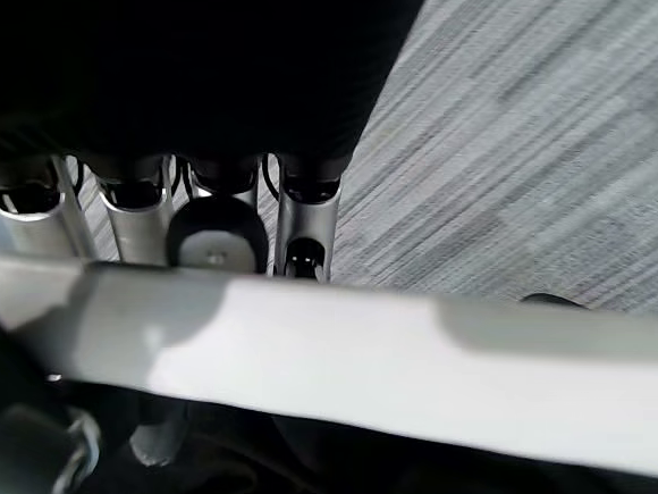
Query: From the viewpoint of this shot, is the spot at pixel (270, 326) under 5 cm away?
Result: nope
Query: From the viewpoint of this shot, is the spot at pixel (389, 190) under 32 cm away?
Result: nope
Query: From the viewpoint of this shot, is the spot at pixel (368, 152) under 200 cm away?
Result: yep
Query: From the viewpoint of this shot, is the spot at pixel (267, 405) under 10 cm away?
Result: yep
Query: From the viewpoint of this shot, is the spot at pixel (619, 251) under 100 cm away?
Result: yep
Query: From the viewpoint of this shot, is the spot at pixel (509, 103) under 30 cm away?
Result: nope
